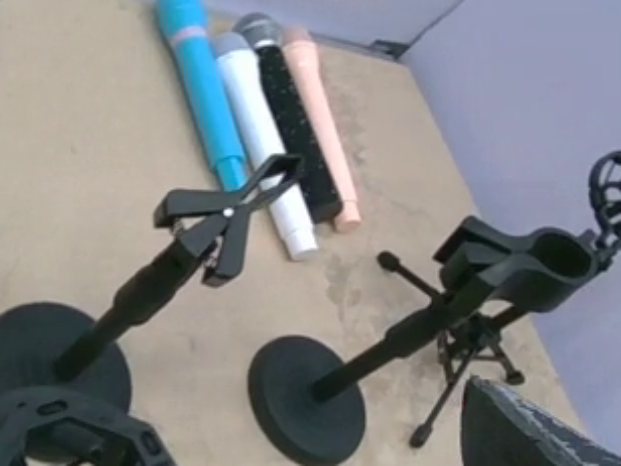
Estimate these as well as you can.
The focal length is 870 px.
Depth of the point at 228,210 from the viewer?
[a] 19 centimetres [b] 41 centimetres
b

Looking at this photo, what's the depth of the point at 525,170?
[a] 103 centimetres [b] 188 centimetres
a

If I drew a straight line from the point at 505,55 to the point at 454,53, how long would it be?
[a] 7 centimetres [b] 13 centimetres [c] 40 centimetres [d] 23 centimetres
a

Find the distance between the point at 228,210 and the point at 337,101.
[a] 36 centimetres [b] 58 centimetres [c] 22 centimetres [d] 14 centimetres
b

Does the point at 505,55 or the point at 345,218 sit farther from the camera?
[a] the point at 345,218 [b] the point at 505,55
b

